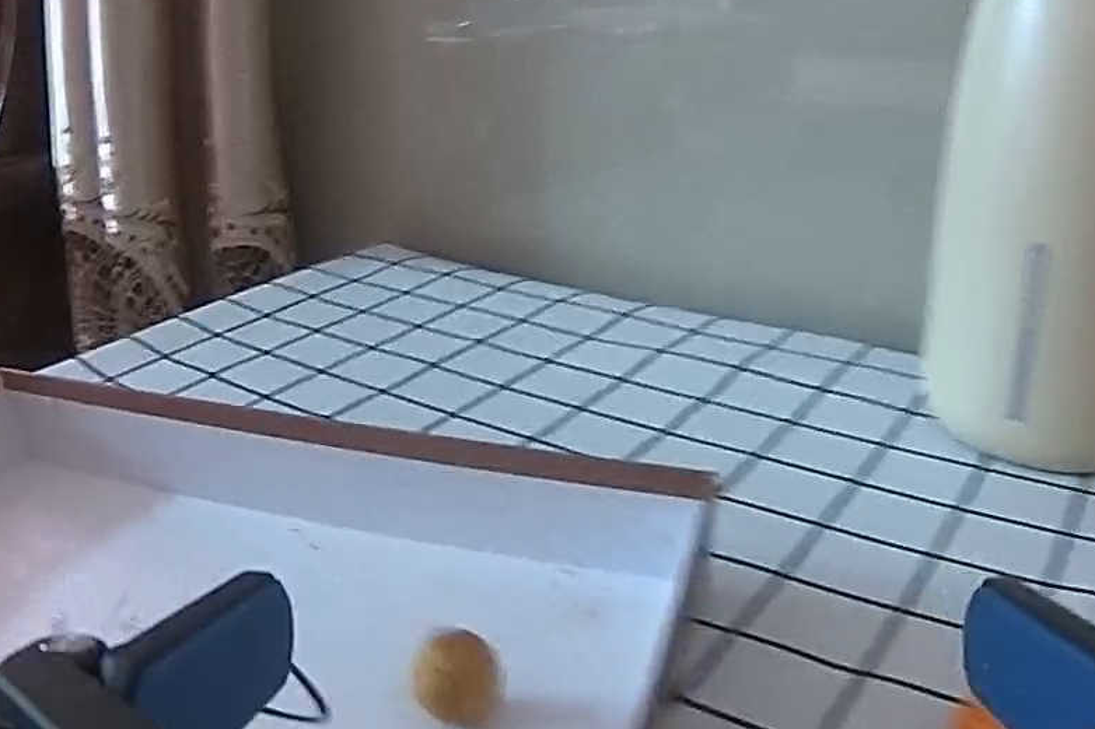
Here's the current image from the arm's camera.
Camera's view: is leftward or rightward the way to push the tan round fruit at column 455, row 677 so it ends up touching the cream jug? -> rightward
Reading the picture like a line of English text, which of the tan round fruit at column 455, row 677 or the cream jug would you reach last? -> the cream jug
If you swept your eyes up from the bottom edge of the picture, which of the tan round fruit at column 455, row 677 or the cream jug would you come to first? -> the tan round fruit
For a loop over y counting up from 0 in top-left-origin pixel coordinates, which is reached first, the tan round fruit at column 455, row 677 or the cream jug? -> the cream jug
